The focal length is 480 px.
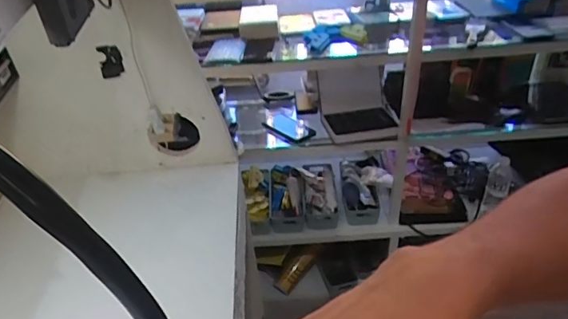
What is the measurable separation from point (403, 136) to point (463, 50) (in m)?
0.247

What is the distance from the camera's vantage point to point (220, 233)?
1025 millimetres

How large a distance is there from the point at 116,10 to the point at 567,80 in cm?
119.7

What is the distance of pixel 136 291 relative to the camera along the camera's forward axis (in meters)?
0.299

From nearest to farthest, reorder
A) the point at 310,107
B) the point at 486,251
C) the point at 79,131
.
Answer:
1. the point at 486,251
2. the point at 79,131
3. the point at 310,107

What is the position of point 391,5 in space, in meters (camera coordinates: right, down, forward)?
(0.250, -0.359, 1.118)

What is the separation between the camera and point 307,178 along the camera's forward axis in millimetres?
1434

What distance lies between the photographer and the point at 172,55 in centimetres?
78.5

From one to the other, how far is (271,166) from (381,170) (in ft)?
1.169

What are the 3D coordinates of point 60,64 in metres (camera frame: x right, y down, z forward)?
(-0.369, -0.158, 0.785)

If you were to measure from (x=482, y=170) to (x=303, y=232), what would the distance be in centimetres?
59.7

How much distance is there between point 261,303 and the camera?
149.6cm

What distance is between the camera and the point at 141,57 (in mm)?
783

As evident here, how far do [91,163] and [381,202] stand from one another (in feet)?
2.762

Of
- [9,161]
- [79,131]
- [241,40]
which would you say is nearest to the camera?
[9,161]

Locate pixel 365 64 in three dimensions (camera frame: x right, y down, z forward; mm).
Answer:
(183, -214, 1080)

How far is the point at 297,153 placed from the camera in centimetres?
151.1

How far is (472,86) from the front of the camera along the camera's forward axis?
54.72 inches

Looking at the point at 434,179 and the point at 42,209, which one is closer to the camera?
the point at 42,209

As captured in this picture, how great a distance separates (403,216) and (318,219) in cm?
25.8

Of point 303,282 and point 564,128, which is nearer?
point 564,128

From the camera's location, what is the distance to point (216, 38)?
43.58 inches

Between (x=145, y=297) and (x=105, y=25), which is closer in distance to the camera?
(x=145, y=297)
